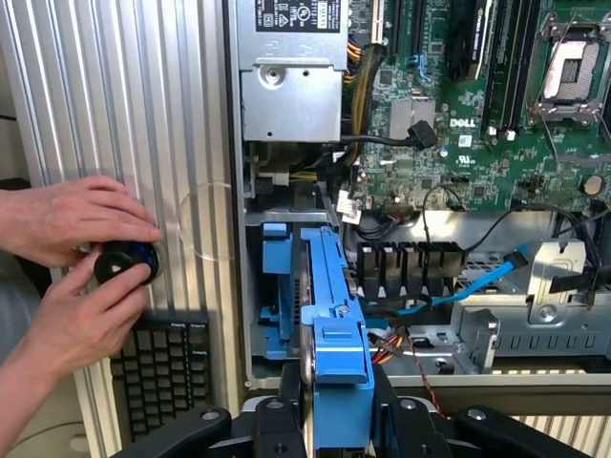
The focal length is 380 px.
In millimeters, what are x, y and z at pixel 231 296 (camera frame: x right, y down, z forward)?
(-91, 78, 467)

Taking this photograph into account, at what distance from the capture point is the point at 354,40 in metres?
0.353

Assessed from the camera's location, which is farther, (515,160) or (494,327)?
(515,160)

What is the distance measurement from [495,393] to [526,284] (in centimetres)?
11.3

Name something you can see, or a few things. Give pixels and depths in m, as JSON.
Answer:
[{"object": "ribbed grey panel", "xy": [124, 95], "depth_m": 0.396}, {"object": "blue holder", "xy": [277, 253], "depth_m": 0.279}, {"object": "black keyboard", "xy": [163, 367], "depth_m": 0.456}]

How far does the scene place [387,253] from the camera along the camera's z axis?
0.350 m

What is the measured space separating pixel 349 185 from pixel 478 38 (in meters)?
0.158

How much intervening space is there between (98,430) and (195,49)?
519 millimetres

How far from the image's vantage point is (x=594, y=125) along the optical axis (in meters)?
0.389

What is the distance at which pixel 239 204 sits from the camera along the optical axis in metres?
0.254

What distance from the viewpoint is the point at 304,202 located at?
296 mm

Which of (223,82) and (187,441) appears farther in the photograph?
(223,82)

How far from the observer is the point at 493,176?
0.405 m

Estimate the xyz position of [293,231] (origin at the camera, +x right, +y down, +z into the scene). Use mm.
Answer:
(-8, -2, 281)

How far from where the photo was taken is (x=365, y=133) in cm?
31.4

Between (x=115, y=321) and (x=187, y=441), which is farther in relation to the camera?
(x=115, y=321)

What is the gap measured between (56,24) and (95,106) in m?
0.083

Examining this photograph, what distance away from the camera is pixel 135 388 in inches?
18.35
